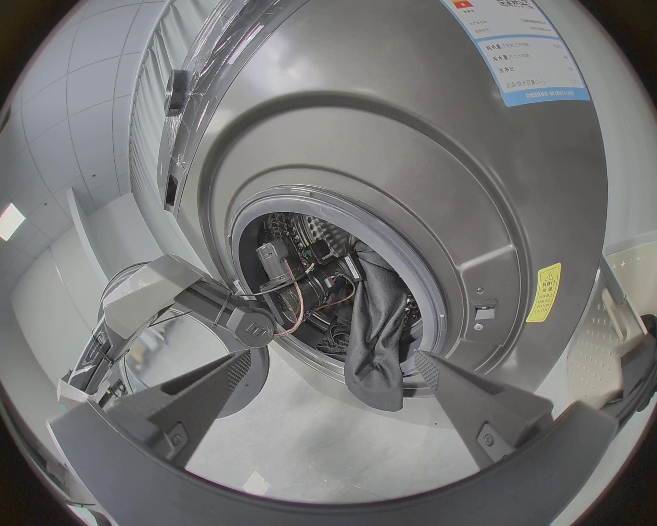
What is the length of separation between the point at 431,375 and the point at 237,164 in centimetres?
23.6

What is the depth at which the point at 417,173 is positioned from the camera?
3.63 inches

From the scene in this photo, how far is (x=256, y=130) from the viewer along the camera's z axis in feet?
0.401

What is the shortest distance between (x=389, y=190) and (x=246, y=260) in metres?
0.254

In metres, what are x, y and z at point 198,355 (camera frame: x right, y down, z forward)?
(-0.279, 0.201, 0.303)

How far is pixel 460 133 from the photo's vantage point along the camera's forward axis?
6.5 centimetres

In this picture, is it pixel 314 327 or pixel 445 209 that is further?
pixel 314 327

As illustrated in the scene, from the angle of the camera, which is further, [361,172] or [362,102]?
[361,172]

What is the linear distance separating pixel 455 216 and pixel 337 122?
0.094 metres

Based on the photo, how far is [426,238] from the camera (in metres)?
0.115

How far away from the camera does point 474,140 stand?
6.3cm

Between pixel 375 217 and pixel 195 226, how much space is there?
324 mm

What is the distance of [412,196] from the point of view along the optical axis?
0.340 feet

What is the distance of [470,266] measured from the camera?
10.6 cm

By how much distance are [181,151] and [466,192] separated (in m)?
0.308

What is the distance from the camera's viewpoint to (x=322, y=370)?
0.373 metres

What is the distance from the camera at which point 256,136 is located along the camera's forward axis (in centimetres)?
12.6

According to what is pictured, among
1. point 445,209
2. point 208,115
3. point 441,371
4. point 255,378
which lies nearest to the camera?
point 441,371

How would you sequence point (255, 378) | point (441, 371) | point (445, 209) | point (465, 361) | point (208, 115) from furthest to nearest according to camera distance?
point (255, 378) → point (465, 361) → point (208, 115) → point (445, 209) → point (441, 371)

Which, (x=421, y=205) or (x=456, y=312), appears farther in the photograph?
(x=456, y=312)

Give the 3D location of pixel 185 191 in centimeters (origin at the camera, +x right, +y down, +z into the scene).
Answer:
(-23.0, -11.4, 22.7)

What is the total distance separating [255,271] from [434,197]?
1.005 feet

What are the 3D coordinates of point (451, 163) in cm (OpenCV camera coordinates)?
(6.7, -5.4, 7.8)
